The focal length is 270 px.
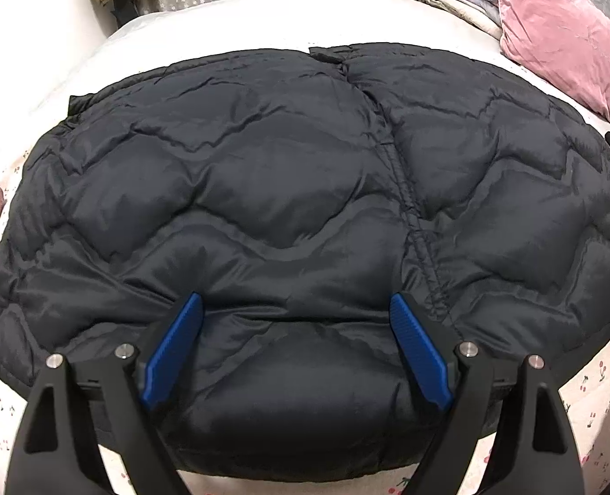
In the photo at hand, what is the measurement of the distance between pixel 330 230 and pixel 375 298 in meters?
0.036

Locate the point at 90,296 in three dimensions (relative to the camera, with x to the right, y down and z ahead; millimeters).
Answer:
(-101, 26, 98)

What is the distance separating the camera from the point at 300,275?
0.359 ft

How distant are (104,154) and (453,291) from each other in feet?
0.674

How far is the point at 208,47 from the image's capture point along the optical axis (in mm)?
373

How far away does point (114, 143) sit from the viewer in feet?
0.415

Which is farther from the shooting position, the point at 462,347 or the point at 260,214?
the point at 260,214

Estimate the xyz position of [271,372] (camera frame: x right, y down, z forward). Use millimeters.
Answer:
(-12, 46, 90)

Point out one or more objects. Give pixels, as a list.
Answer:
- black puffer jacket (305, 193)

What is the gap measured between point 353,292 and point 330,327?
0.059 feet

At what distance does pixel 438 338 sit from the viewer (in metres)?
0.077

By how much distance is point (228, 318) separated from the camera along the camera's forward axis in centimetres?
10.8

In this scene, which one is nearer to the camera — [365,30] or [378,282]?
[378,282]

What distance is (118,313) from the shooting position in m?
0.100

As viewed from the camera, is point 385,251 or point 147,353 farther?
point 385,251

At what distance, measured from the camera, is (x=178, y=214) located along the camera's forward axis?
119mm

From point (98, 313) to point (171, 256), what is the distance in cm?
4.8

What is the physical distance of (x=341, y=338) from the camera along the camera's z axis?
0.348 ft
